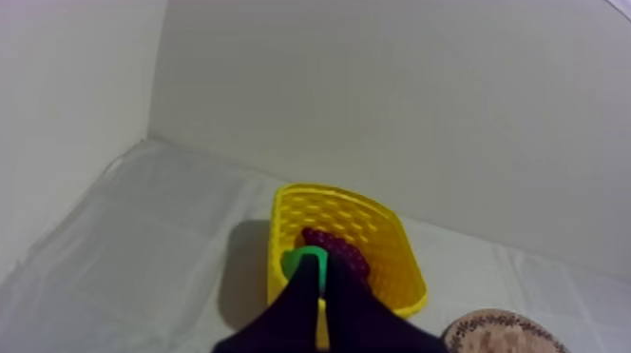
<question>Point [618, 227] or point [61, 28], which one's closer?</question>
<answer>Point [61, 28]</answer>
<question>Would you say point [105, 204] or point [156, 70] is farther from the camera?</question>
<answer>Point [156, 70]</answer>
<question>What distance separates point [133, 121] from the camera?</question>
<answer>About 663mm</answer>
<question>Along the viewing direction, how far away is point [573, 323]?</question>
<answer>About 583mm</answer>
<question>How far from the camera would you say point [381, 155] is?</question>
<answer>About 726mm</answer>
